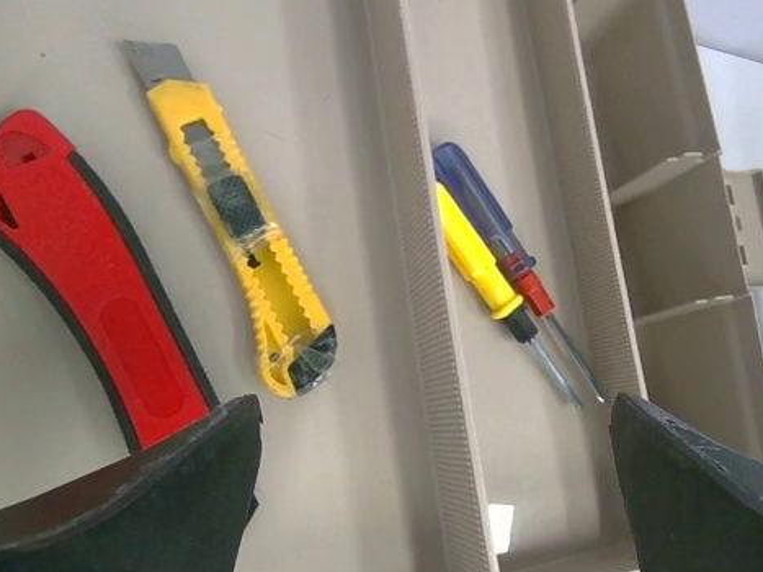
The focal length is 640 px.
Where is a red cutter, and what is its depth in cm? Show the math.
Location: (95, 293)
Edges: (53, 301), (140, 243)
Size in the image = √((140 − 53)² + (301 − 243)²) = 105 px
Real size ≈ 3.3 cm
Depth = focal length × real size / size in the image = 640 × 3.3 / 105 = 20.1 cm
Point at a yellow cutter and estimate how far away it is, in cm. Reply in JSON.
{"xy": [234, 213], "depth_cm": 23.7}
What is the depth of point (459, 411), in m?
0.23
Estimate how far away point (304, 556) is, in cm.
23.6
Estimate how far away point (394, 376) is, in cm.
25.7
